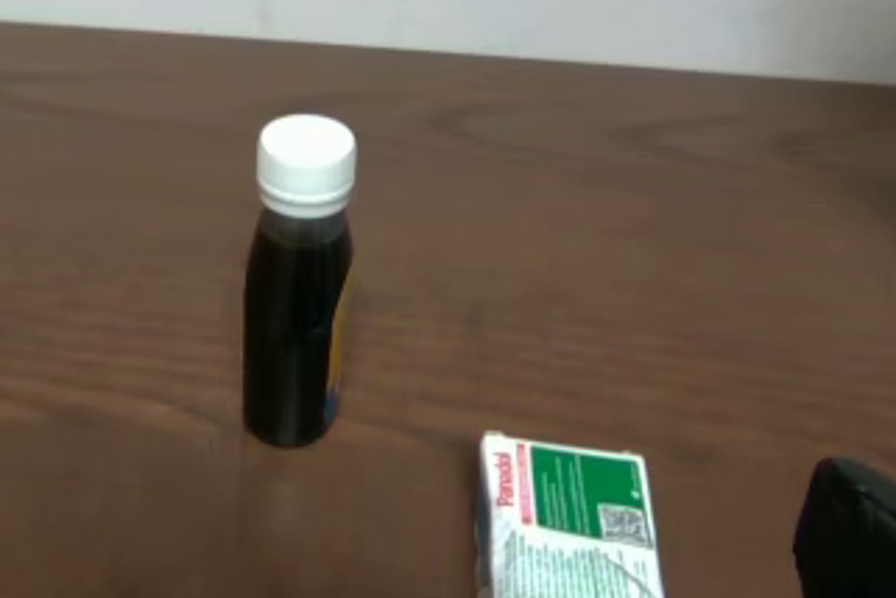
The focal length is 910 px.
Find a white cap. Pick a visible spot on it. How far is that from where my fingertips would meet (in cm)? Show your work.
Where the fingertips would meet: at (339, 510), depth ≈ 9.5 cm
White cap: at (305, 143), depth ≈ 27.1 cm
Forward = object depth - fingertip depth = 27.1 - 9.5 = 17.6 cm
Right of the fingertips ≈ -1.2 cm
Down from the fingertips ≈ -4.7 cm
Straight-line distance = sqrt(forward^2 + right^2 + down^2) = sqrt(17.6^2 + (-1.2)^2 + (-4.7)^2) = 18.3 cm
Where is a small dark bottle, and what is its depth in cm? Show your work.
Pixel: (300, 261)
Edge pixels: (246, 276), (347, 285)
Apparent span = sqrt((347 - 246)^2 + (285 - 276)^2) = 101 px
Actual span ≈ 3.2 cm
Depth = focal length * actual span / apparent span = 910 * 3.2 / 101 = 28.8 cm
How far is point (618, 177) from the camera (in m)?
0.494
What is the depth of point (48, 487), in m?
0.298
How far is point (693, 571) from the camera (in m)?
0.285
